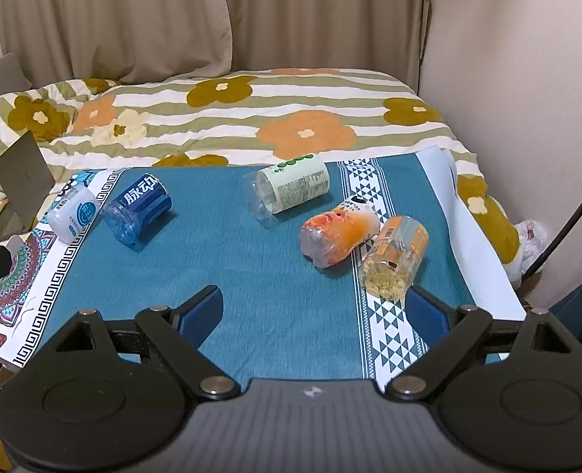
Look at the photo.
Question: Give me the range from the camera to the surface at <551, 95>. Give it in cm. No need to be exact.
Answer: about 59 centimetres

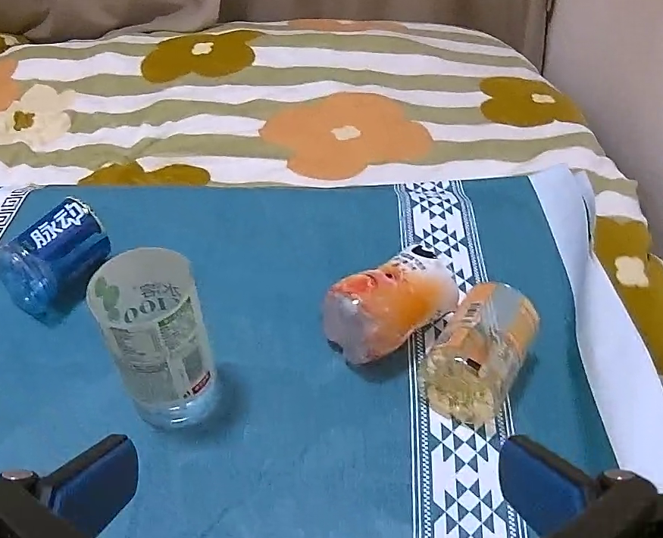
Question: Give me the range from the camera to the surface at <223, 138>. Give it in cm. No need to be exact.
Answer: about 96 centimetres

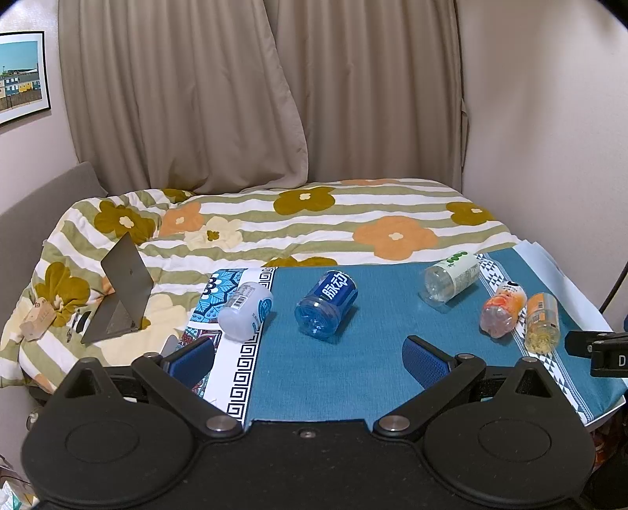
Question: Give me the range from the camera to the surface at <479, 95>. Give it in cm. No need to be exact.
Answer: about 106 centimetres

